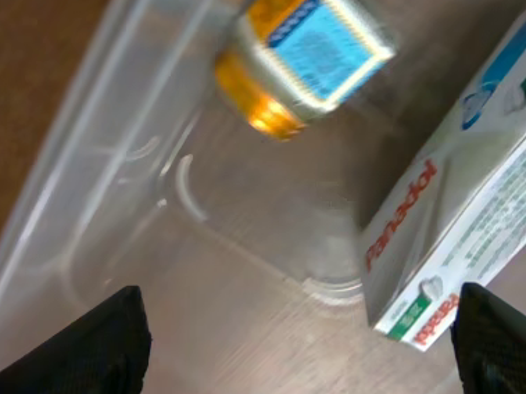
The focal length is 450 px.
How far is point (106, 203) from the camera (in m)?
0.208
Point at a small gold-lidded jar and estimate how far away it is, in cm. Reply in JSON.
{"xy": [311, 43], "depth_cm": 13.2}
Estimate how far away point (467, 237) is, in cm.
13.9
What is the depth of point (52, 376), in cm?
6.1
